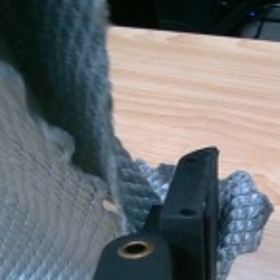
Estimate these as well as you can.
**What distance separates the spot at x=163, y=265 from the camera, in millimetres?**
approx. 64 mm

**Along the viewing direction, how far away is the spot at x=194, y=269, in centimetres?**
approx. 7.4 cm

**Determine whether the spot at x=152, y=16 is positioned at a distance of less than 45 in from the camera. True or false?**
false

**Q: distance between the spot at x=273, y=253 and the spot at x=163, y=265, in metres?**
approx. 0.159 m

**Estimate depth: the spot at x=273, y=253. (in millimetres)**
approx. 204 mm

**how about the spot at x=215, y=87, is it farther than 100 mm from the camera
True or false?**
true

